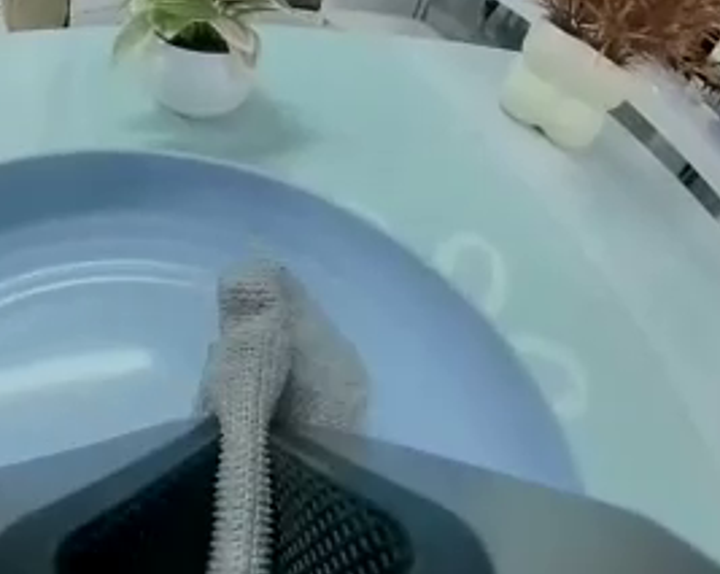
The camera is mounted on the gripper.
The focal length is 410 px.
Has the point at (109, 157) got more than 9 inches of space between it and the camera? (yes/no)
no
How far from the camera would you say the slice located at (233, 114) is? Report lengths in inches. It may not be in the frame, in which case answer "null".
null
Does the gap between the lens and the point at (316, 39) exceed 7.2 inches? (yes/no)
yes
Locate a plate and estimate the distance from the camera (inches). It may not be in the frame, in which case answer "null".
(20, 327), 4.0 inches
